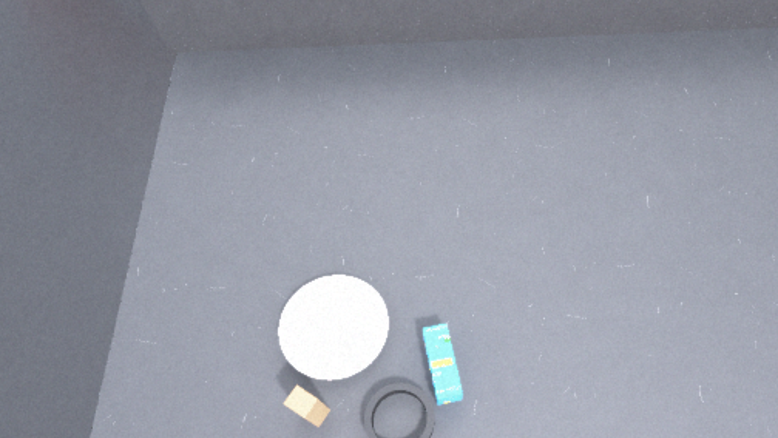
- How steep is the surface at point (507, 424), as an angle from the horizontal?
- 0 degrees.
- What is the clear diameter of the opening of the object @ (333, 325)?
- 15.9 cm.
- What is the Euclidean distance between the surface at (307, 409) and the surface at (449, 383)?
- 18.9 cm.
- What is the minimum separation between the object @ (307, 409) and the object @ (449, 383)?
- 15.0 cm.
